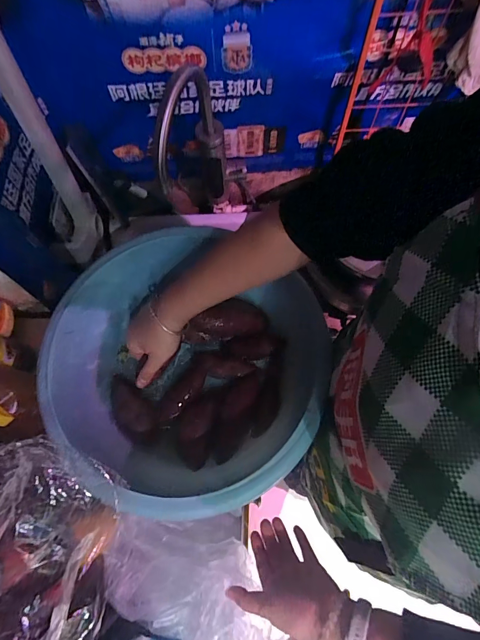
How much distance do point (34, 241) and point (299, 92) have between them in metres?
0.540

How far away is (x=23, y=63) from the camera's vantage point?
59.3cm

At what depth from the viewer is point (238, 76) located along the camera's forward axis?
2.075 feet

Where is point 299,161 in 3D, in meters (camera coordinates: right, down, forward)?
(0.142, -0.376, 0.849)

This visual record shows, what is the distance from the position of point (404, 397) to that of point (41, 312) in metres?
0.676

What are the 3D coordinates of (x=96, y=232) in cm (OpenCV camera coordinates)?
(-29.7, -18.0, 74.2)

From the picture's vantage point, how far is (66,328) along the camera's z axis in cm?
49.8

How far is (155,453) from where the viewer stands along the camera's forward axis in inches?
20.59

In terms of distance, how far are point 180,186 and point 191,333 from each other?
0.481 meters

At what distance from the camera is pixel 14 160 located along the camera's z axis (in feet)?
1.946

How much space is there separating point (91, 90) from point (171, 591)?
31.30 inches

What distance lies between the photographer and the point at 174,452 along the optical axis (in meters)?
0.525

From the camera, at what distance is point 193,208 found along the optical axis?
95.1cm

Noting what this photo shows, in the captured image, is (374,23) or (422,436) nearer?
(422,436)

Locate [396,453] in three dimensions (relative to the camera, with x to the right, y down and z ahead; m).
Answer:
(0.101, 0.086, 0.231)

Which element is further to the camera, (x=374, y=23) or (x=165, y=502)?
(x=374, y=23)

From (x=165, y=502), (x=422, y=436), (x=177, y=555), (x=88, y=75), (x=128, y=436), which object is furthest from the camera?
(x=88, y=75)

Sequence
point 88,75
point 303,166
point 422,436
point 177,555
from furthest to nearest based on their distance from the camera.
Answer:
point 303,166 → point 88,75 → point 177,555 → point 422,436

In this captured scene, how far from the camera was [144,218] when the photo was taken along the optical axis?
0.932 metres

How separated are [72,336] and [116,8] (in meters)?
0.483

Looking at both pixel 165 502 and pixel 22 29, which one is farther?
pixel 22 29

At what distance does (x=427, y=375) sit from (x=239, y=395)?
37.2cm

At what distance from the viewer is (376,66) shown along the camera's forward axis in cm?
63.2
